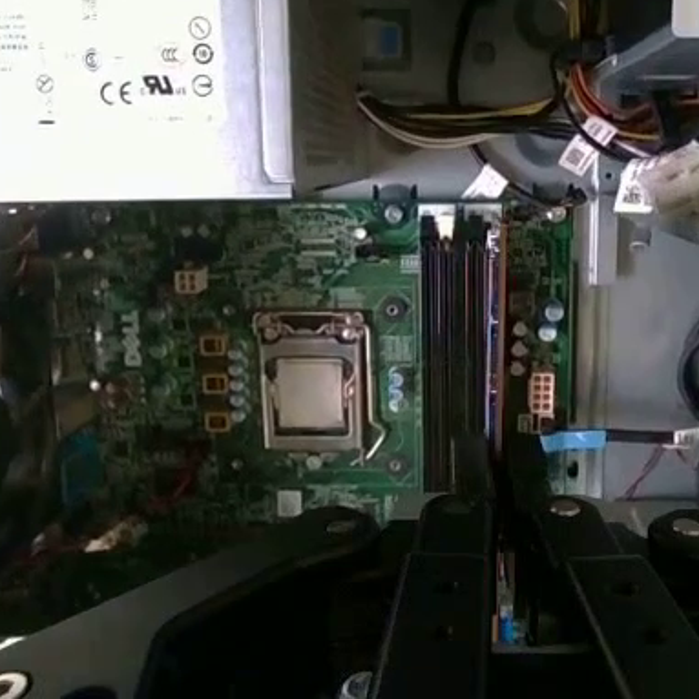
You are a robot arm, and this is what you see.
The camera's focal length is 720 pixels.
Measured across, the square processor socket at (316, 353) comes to 5 cm.
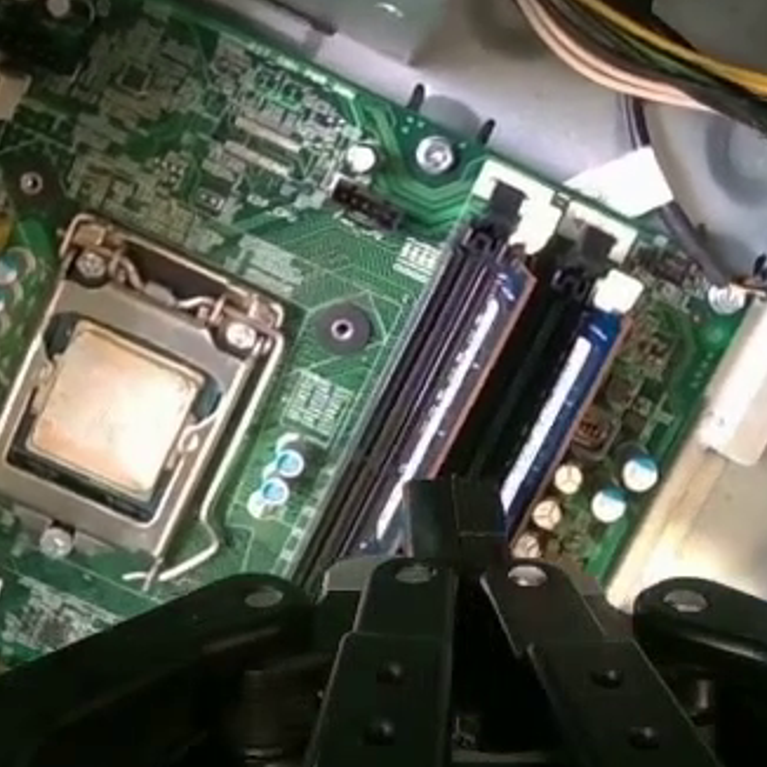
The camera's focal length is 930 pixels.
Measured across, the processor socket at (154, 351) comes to 5 cm.
